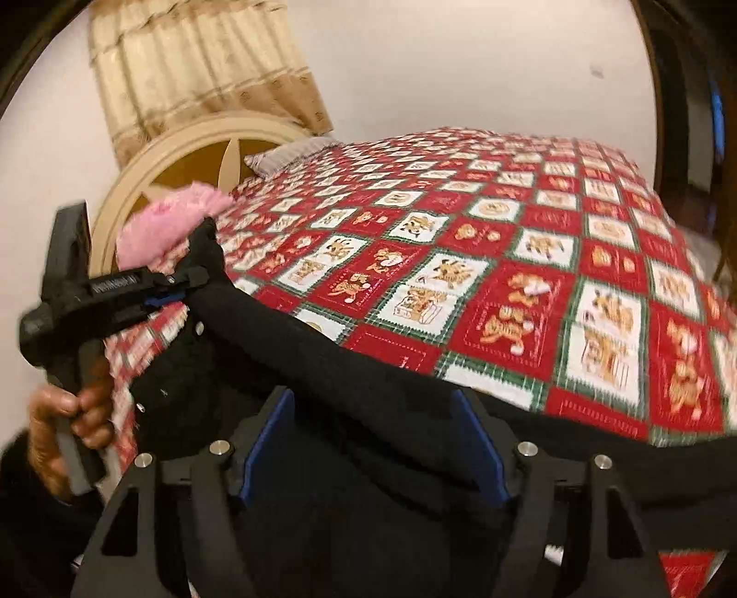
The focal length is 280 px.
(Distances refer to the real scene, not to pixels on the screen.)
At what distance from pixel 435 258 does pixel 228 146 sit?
65.62 inches

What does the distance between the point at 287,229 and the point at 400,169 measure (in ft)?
1.25

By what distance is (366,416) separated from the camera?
12.9 cm

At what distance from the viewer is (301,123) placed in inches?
65.67

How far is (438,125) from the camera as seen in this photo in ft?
5.49

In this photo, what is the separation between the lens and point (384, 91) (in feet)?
5.36

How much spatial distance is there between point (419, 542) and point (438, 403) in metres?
0.07

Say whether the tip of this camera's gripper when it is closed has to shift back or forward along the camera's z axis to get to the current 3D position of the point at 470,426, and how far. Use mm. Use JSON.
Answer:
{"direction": "back", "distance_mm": 46}

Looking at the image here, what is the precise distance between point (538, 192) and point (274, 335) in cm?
51.7

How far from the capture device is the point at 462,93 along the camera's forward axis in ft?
4.69

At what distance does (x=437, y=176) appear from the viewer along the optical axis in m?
0.59

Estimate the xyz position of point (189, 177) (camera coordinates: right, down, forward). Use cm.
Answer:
(-103.6, -79.2, 122.0)

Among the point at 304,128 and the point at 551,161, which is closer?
the point at 551,161

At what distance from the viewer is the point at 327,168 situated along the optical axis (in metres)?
1.02

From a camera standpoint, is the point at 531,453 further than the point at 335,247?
No

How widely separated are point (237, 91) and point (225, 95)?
96 millimetres

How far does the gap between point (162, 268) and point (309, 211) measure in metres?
0.55

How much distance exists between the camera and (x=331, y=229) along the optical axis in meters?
0.49

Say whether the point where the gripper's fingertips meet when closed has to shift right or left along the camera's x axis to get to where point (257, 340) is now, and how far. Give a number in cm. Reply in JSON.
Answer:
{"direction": "left", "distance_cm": 6.5}

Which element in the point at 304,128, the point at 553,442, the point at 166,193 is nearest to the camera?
the point at 553,442

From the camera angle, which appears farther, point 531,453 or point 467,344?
point 467,344

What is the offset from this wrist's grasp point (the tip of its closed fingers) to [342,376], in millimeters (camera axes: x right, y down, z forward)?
(-16, -7, 7)

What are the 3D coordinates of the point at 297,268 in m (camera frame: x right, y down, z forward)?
(-0.114, -0.074, 0.423)

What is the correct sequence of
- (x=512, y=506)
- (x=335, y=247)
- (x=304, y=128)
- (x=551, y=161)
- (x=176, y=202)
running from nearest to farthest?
(x=512, y=506) < (x=335, y=247) < (x=551, y=161) < (x=176, y=202) < (x=304, y=128)

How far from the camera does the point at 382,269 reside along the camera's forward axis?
0.36m

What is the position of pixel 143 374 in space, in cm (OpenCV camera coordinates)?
(-33.4, 8.5, 31.0)

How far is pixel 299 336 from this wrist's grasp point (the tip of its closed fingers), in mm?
51
